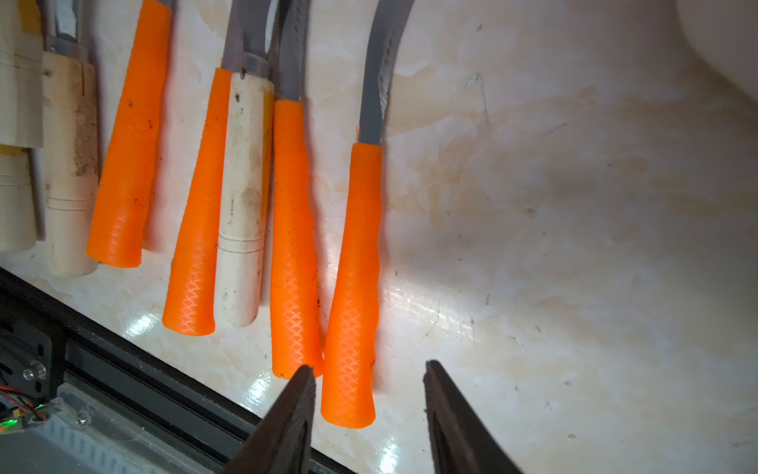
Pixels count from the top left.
<question>In this picture, how far from the camera is the end sickle at pixel <356, 266>, in cm?</question>
<answer>14.3 centimeters</answer>
<question>how much sideways and how much vertical for the gripper to target the end sickle at pixel <356, 266>
Give it in cm.</question>
<answer>0.9 centimeters to the left; 0.8 centimeters up</answer>
